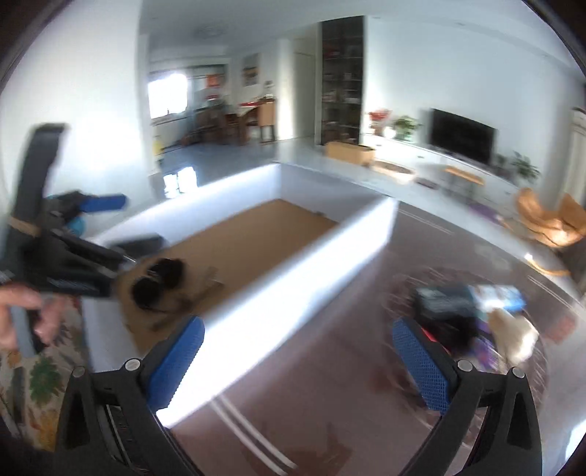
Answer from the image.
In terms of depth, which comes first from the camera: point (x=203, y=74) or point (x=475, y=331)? Point (x=475, y=331)
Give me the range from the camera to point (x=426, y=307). 0.23 m
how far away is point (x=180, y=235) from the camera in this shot 0.40 m
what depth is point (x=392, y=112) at 2.43 m
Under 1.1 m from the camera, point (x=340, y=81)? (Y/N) N
